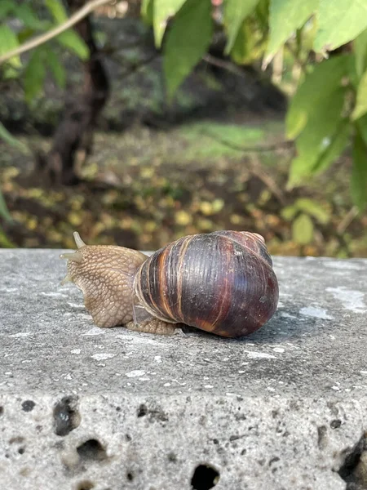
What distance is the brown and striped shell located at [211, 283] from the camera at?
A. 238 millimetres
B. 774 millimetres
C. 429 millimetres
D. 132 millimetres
A
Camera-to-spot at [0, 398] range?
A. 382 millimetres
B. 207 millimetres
B
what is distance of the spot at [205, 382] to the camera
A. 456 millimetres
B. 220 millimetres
B
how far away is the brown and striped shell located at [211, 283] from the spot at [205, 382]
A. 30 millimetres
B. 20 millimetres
A
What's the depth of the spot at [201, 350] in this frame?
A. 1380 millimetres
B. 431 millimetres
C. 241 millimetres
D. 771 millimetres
C
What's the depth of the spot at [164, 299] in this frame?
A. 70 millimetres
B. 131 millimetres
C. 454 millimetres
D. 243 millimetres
D
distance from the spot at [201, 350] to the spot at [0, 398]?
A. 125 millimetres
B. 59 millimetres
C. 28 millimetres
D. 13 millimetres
B
